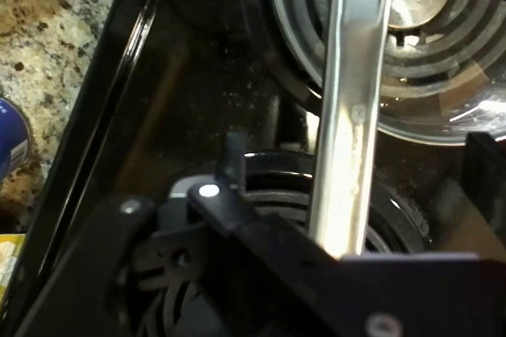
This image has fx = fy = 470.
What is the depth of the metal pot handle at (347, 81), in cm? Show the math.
Real size: about 2.0 cm
Edge pixels: (325, 79), (379, 86)
Size in pixels = sqrt((379 - 325)^2 + (86 - 79)^2) = 54 px
Distance from the camera = focal length * real size / size in pixels = 470 * 2.0 / 54 = 17.4 cm
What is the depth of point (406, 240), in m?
0.311
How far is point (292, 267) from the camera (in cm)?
8.5
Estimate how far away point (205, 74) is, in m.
0.283
